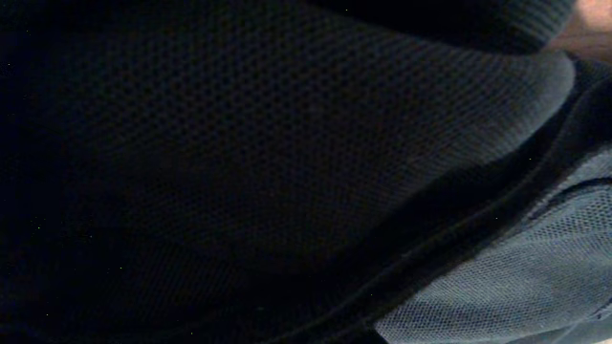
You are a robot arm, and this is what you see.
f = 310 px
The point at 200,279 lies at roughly 74 mm from the camera.
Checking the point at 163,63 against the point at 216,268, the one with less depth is the point at 163,63.
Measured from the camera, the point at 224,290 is 74 mm away.
